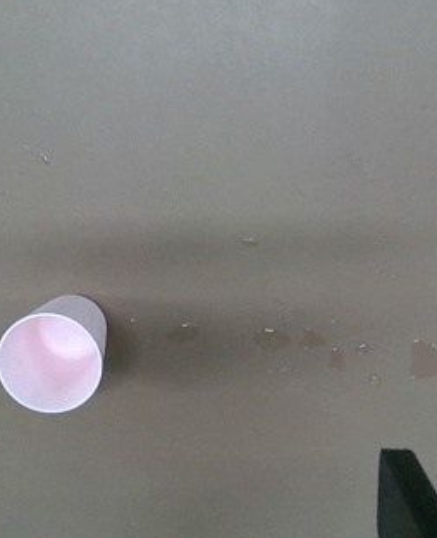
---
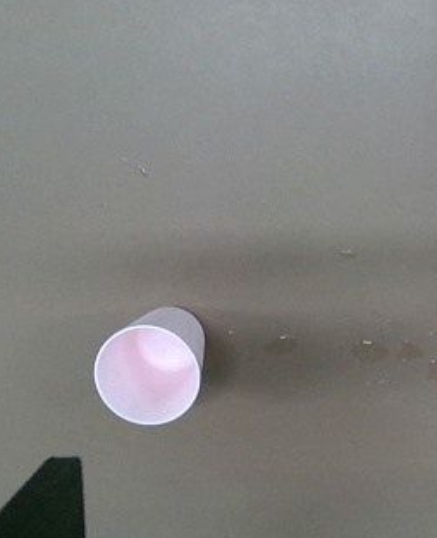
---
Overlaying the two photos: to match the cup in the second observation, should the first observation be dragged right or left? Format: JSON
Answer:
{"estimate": "right"}
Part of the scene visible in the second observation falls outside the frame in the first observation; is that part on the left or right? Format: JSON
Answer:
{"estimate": "left"}
